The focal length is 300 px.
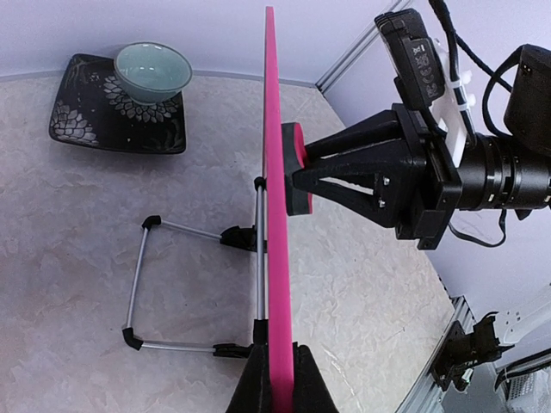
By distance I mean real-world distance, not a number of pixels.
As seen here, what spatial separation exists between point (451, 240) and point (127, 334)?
0.755 metres

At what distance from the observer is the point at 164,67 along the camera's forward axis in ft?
1.386

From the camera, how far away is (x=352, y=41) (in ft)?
2.415

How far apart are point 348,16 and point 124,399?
2.743 feet

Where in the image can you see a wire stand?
(136, 280)

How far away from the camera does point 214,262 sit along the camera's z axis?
369 millimetres

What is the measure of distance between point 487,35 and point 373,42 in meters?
0.320

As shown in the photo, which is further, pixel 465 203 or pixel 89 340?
pixel 89 340

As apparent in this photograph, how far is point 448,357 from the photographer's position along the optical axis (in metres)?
0.515

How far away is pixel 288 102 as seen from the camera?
679mm

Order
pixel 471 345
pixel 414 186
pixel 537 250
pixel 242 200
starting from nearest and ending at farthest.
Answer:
pixel 414 186, pixel 242 200, pixel 471 345, pixel 537 250

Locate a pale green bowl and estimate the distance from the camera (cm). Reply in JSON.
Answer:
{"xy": [153, 70], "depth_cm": 41.8}

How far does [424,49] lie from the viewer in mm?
127

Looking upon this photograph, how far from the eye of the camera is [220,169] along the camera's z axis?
45.5cm

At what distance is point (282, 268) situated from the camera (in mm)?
90

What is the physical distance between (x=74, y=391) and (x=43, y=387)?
0.032 meters

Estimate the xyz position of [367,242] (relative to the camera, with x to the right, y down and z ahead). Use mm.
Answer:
(175, 68, 567)

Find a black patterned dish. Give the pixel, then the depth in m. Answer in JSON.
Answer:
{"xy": [82, 120], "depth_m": 0.342}

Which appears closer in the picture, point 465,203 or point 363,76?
point 465,203

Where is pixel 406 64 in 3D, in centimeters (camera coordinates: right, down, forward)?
(6.7, -7.3, 13.4)
